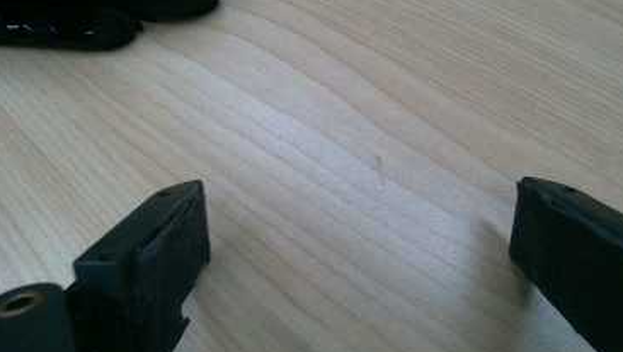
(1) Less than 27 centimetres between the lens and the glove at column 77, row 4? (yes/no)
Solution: yes
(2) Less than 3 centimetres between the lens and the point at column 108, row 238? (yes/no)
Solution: no
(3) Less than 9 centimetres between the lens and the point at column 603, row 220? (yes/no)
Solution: yes
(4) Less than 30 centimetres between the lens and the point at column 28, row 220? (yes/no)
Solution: yes
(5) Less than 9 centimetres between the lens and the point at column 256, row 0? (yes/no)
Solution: no
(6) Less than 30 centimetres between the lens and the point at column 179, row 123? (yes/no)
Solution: yes
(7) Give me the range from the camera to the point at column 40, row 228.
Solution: about 10.7 centimetres
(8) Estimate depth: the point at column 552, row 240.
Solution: about 7.5 centimetres
